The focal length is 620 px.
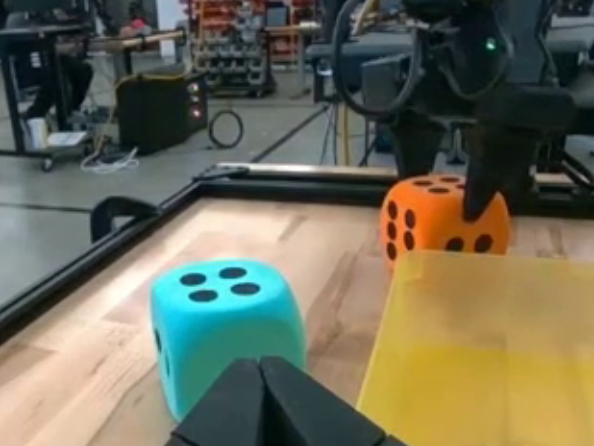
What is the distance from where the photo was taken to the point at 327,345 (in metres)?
0.463

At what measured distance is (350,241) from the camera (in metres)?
0.664

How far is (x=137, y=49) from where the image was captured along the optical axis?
5.053 m

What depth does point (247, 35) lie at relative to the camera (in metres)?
5.474

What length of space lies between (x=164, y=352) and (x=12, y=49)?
4.433 meters

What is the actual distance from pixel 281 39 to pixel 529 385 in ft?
18.432

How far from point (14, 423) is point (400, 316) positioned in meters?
0.266

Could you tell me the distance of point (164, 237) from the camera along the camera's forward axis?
2.244 ft

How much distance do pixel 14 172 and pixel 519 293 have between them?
4.670 m

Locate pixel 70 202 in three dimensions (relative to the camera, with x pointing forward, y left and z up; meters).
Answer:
(3.751, 1.417, 0.131)

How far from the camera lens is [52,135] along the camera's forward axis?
4.813 metres

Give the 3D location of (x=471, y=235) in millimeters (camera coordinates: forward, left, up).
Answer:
(537, -140, -11)

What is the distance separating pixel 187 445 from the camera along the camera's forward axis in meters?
0.069

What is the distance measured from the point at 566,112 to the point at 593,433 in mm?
229

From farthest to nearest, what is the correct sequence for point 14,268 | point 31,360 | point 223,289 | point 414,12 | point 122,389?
point 14,268 → point 414,12 → point 31,360 → point 122,389 → point 223,289

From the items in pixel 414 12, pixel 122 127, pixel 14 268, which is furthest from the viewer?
pixel 122 127

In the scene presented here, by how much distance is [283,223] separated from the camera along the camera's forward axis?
720mm

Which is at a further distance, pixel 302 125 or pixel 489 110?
pixel 302 125

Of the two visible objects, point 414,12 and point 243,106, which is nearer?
point 414,12

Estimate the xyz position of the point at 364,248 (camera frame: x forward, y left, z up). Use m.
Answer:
(0.645, -0.065, -0.027)

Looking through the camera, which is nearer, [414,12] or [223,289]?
[223,289]

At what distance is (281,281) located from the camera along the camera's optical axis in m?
0.374

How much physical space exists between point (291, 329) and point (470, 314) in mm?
160
